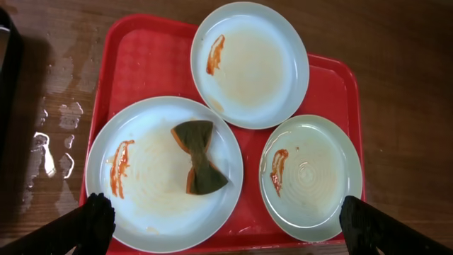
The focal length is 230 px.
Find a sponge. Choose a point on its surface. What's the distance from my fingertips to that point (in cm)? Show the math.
Where the fingertips would meet: at (224, 209), depth ≈ 9.5 cm
Sponge: at (197, 157), depth ≈ 28.1 cm
Forward = object depth - fingertip depth = 28.1 - 9.5 = 18.6 cm
Right of the fingertips ≈ -3.5 cm
Down from the fingertips ≈ 0.2 cm
Straight-line distance = sqrt(forward^2 + right^2 + down^2) = sqrt(18.6^2 + (-3.5)^2 + 0.2^2) = 18.9 cm
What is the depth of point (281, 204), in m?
0.33
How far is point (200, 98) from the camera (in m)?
0.32
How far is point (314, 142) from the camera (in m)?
0.37
